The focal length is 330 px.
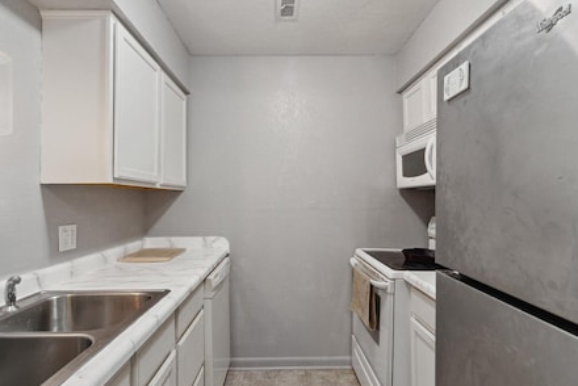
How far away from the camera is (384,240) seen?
2615 mm

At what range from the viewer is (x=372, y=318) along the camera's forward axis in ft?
6.20

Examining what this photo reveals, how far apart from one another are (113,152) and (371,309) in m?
1.60

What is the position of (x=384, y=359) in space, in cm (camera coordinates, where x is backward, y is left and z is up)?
(-177, -51, -91)

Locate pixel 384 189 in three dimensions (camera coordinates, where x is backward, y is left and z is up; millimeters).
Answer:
(-2636, -751, 20)

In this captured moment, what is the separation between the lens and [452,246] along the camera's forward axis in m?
0.85

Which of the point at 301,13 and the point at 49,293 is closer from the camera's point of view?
the point at 49,293

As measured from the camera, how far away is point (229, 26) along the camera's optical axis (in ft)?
7.27

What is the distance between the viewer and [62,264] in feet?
4.90

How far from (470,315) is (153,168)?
5.56ft

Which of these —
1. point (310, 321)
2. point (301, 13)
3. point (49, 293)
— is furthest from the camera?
point (310, 321)

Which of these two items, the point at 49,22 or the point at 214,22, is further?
the point at 214,22

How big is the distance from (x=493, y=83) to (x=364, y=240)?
79.3 inches

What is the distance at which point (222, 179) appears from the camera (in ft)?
8.51

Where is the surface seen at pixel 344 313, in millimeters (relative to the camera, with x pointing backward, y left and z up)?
(-2575, -436, -954)

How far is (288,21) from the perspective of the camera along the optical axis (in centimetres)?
216

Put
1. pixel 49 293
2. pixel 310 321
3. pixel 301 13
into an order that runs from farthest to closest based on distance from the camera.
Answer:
pixel 310 321 > pixel 301 13 > pixel 49 293

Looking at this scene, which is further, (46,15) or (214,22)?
(214,22)

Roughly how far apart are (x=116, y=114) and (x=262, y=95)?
1.35m

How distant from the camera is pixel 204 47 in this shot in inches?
98.2

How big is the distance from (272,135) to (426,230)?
1.43m

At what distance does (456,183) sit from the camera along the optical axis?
33.1 inches

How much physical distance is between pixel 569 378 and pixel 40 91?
1.92 m
